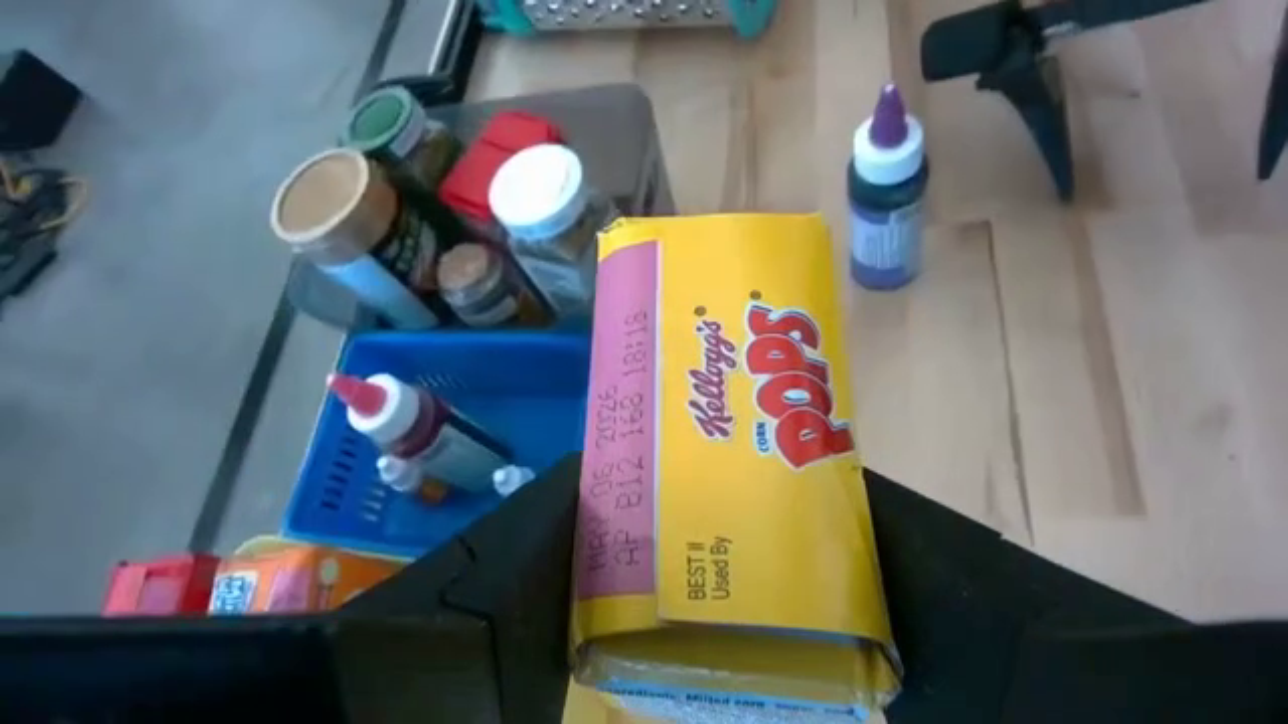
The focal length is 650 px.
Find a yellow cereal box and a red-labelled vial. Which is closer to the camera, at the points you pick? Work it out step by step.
Yellow cereal box: at (731, 620), depth ≈ 7.4 cm
Red-labelled vial: at (413, 425), depth ≈ 28.8 cm
Depths: 7.4 < 28.8
Answer: yellow cereal box
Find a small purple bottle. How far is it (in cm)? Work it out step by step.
Pixel: (888, 171)
Edge pixels: (848, 187), (924, 187)
Apparent size = 924 − 848 = 76 px
Physical size ≈ 3.2 cm
Distance from the camera = focal length × physical size / apparent size = 650 × 3.2 / 76 = 27.4 cm
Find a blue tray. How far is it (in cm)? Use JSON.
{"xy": [508, 375], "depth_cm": 35.9}
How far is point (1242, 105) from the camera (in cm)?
32.8
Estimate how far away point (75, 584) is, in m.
1.530
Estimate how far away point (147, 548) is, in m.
1.514
